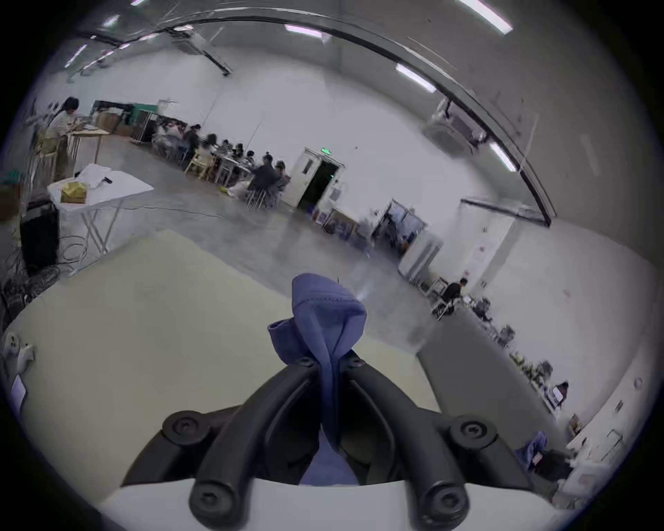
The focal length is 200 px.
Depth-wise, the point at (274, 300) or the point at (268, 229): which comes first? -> point at (274, 300)
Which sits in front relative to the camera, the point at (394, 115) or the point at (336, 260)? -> point at (336, 260)
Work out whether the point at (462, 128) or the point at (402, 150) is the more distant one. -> point at (402, 150)
